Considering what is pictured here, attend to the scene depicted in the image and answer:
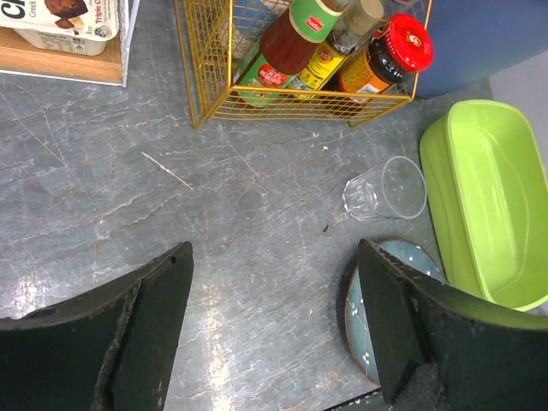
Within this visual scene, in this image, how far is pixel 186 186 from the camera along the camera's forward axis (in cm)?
39.0

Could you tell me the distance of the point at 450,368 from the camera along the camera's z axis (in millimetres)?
69

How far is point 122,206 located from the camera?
0.354 metres

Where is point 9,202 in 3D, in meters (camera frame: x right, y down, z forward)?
(-0.251, -0.004, 0.309)

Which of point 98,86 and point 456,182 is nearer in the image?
point 98,86

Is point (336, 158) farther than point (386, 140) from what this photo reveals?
No

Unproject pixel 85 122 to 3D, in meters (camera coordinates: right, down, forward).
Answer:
(-0.204, -0.088, 0.350)

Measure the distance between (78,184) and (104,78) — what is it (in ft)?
0.390

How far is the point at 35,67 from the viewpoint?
1.081 ft

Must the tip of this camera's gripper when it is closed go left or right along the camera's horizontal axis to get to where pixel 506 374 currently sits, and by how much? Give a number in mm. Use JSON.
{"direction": "right", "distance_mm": 41}

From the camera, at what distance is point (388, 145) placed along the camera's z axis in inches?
22.21

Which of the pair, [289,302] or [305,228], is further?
[305,228]

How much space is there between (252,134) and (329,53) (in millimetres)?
144

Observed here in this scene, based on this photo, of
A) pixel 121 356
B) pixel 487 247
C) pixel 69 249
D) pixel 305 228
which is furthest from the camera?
pixel 487 247

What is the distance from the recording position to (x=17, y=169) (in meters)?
0.316

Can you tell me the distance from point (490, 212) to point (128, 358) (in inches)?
29.26

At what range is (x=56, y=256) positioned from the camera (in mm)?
319

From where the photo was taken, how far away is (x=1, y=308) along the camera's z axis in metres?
0.294

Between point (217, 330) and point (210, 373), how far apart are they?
4.6 cm

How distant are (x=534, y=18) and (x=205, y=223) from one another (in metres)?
0.459

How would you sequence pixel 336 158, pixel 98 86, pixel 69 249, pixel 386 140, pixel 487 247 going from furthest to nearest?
pixel 487 247 > pixel 386 140 > pixel 336 158 > pixel 98 86 > pixel 69 249

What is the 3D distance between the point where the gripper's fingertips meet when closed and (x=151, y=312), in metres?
0.062

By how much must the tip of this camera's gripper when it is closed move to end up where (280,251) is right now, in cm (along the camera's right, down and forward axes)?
(0.4, 3.9, 28.5)

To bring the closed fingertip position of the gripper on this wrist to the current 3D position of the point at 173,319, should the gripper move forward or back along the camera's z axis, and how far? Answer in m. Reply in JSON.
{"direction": "back", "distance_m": 0.029}

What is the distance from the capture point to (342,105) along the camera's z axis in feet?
1.353

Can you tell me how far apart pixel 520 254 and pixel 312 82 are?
57.8 cm

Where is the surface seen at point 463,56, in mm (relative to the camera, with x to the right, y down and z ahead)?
(265, -215, 479)
